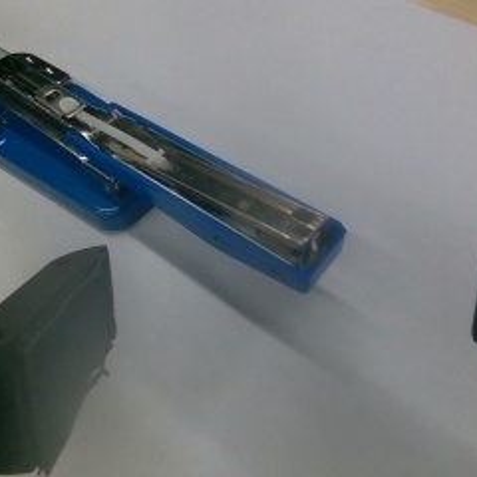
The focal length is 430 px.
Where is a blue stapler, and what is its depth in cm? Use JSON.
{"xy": [116, 167], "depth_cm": 16.5}
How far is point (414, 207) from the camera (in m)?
0.185
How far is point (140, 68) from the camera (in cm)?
25.0
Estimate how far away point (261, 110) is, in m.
0.225
